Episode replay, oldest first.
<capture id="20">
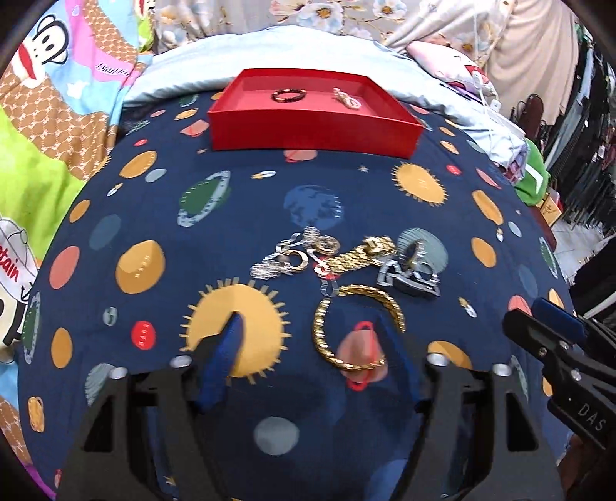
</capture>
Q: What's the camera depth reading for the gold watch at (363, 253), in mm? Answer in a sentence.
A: From where the picture was taken, the gold watch at (363, 253) is about 174 millimeters away.
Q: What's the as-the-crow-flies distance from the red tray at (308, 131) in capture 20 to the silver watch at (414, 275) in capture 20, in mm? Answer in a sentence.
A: Between the red tray at (308, 131) in capture 20 and the silver watch at (414, 275) in capture 20, the distance is 180 millimeters.
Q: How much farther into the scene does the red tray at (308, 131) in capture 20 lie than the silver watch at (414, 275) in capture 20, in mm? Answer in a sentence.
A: Compared with the silver watch at (414, 275) in capture 20, the red tray at (308, 131) in capture 20 is farther from the lens by 69 millimeters.
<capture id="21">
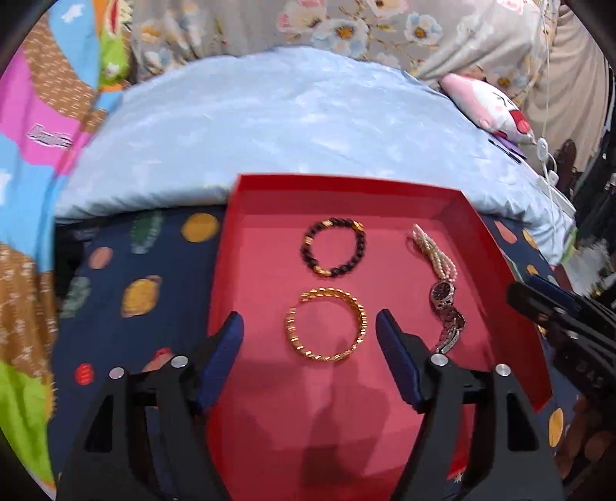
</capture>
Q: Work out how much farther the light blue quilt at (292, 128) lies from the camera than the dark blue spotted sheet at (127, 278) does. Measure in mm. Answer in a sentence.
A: From the camera, the light blue quilt at (292, 128) is more distant than the dark blue spotted sheet at (127, 278) by 120 millimeters.
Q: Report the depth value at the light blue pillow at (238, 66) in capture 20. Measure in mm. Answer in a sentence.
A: The camera sees the light blue pillow at (238, 66) in capture 20 at a depth of 390 millimeters.
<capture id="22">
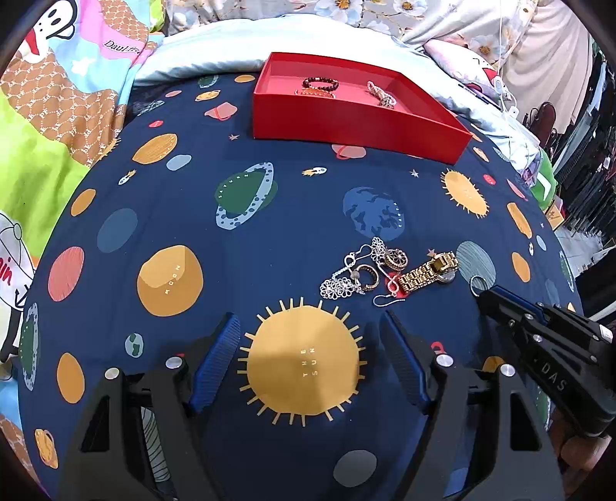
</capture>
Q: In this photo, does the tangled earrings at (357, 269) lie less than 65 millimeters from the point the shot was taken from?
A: nope
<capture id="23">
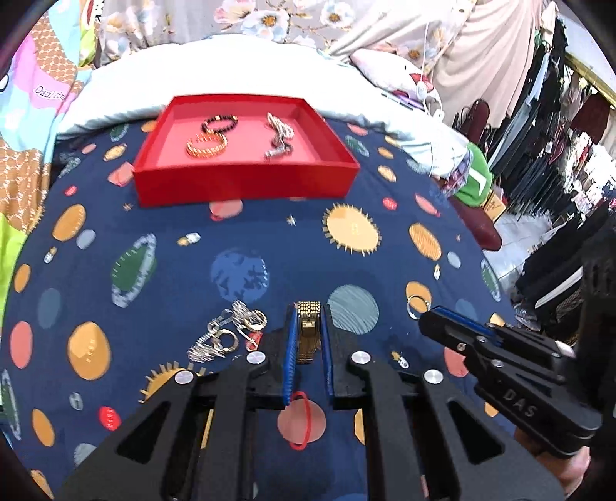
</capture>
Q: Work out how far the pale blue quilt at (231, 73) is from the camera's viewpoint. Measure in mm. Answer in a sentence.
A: The depth of the pale blue quilt at (231, 73) is 457 millimeters.
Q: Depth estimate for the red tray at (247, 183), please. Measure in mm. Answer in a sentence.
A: From the lens, the red tray at (247, 183) is about 229 millimeters away.
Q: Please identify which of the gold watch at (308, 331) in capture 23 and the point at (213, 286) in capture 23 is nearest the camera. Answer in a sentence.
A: Of the gold watch at (308, 331) in capture 23 and the point at (213, 286) in capture 23, nearest the camera position is the gold watch at (308, 331) in capture 23.
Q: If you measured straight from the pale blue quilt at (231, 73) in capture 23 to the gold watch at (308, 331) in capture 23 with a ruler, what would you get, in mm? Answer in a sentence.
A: From the pale blue quilt at (231, 73) in capture 23 to the gold watch at (308, 331) in capture 23 it is 627 millimeters.
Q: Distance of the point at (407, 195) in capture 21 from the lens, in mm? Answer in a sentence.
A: The distance from the camera to the point at (407, 195) in capture 21 comes out to 228 millimeters.
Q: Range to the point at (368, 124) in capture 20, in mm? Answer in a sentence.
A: The camera is separated from the point at (368, 124) in capture 20 by 227 millimeters.
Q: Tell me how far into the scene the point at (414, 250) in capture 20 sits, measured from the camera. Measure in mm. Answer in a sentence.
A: The distance between the lens and the point at (414, 250) in capture 20 is 168 millimeters.
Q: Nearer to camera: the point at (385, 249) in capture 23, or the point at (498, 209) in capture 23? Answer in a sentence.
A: The point at (385, 249) in capture 23 and the point at (498, 209) in capture 23 differ in depth, and the closer of them is the point at (385, 249) in capture 23.
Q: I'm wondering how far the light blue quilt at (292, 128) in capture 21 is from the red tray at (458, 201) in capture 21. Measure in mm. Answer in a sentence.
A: The real-world distance between the red tray at (458, 201) in capture 21 and the light blue quilt at (292, 128) in capture 21 is approximately 232 millimeters.
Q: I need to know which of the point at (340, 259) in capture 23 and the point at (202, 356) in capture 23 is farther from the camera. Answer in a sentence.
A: Between the point at (340, 259) in capture 23 and the point at (202, 356) in capture 23, the more distant from the lens is the point at (340, 259) in capture 23.
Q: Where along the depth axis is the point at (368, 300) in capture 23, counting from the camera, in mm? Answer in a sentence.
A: The image puts the point at (368, 300) in capture 23 at a depth of 214 millimeters.
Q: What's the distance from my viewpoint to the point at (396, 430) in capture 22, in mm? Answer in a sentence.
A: Looking through the camera, the point at (396, 430) in capture 22 is about 98 millimeters away.
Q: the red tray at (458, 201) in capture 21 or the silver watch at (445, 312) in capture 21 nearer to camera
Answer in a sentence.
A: Of the two, the red tray at (458, 201) in capture 21 and the silver watch at (445, 312) in capture 21, the one nearest the camera is the silver watch.
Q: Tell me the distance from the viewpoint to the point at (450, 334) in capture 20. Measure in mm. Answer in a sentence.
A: In camera coordinates, the point at (450, 334) in capture 20 has a depth of 146 millimeters.
